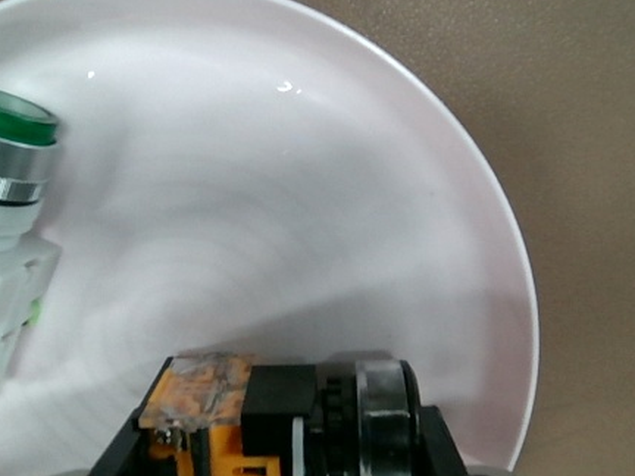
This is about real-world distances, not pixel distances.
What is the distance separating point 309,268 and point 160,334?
0.152 ft

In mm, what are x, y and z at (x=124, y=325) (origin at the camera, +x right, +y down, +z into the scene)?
(-54, 25, 161)

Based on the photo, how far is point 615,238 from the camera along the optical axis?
15.4 cm

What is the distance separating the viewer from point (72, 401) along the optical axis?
16.6 cm

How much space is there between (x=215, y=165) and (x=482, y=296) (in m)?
0.078

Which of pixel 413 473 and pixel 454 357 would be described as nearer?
pixel 413 473

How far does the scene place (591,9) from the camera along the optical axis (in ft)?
0.461

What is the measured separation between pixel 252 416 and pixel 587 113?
0.113 m

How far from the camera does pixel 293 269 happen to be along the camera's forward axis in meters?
0.156

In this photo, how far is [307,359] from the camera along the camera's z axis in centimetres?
16.1

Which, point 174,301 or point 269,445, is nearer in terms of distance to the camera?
point 269,445

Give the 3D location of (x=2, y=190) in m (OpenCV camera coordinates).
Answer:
(-0.071, -0.011, 0.129)

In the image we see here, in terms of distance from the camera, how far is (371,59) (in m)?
0.131

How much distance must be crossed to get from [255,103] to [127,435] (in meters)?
0.087

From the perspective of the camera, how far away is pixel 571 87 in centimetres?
14.5

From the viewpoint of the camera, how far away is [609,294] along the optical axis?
6.19 inches

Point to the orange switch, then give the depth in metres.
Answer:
(275,442), 0.128 metres
